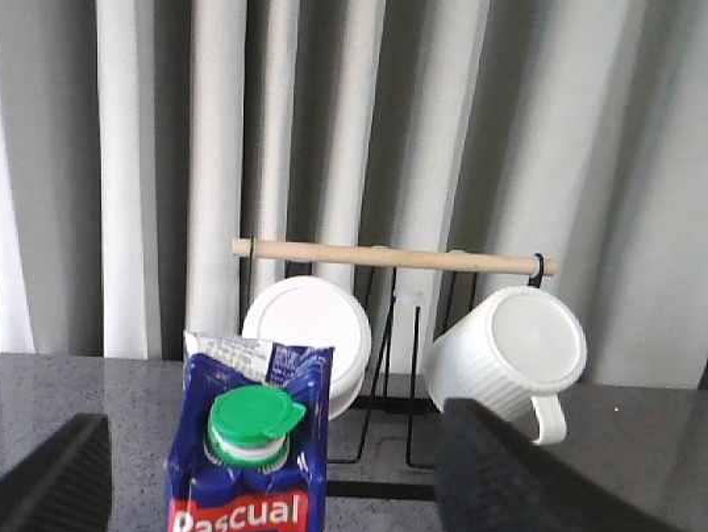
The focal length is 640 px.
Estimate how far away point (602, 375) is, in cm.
71.7
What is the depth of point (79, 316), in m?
0.679
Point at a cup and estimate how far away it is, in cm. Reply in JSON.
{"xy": [516, 352], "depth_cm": 42.8}
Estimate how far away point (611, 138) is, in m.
0.623
